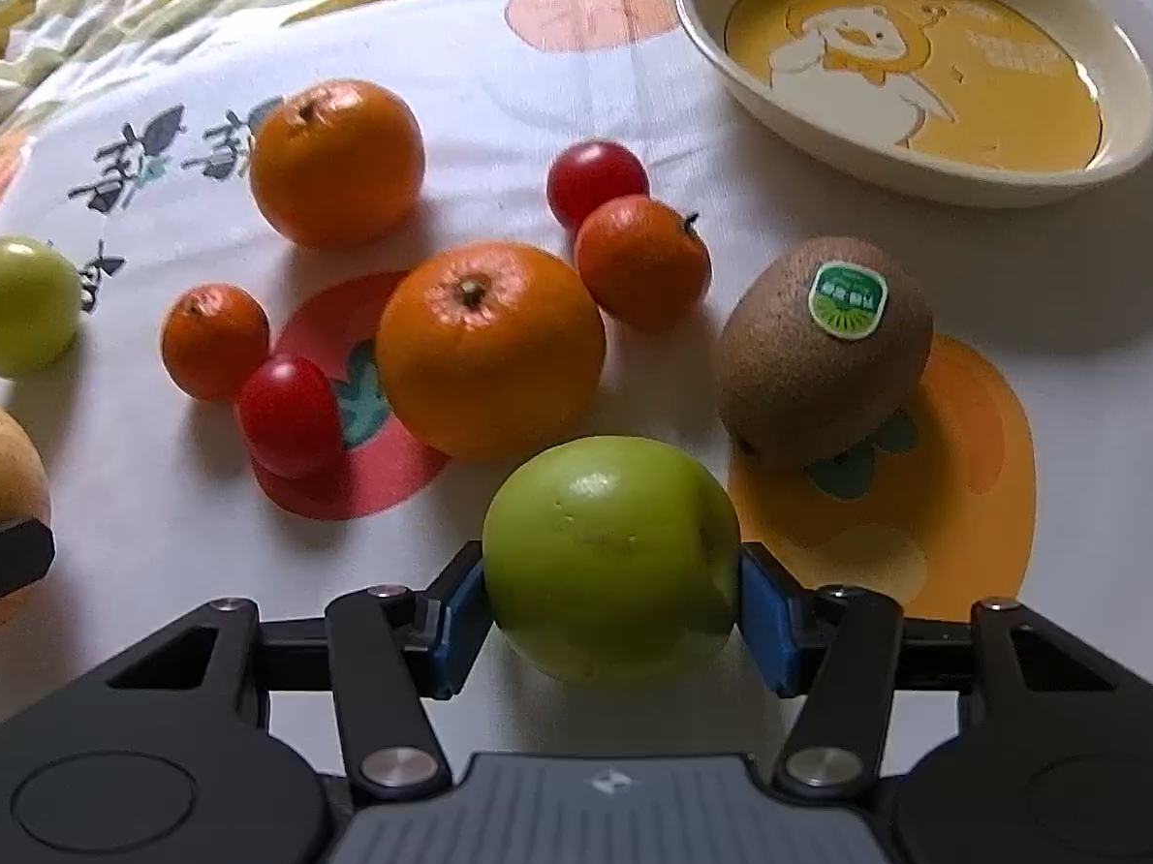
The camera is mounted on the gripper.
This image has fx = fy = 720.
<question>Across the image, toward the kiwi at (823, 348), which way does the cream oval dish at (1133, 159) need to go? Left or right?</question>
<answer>left</answer>
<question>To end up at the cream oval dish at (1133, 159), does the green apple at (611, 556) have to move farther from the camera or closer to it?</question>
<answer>farther</answer>
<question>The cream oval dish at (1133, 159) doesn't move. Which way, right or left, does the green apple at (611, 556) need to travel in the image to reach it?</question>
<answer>right</answer>
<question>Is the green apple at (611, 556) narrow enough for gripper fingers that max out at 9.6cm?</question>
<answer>yes</answer>
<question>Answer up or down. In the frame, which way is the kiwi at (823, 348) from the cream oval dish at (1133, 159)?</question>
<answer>down</answer>
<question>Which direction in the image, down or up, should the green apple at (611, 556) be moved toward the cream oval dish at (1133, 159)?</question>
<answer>up</answer>
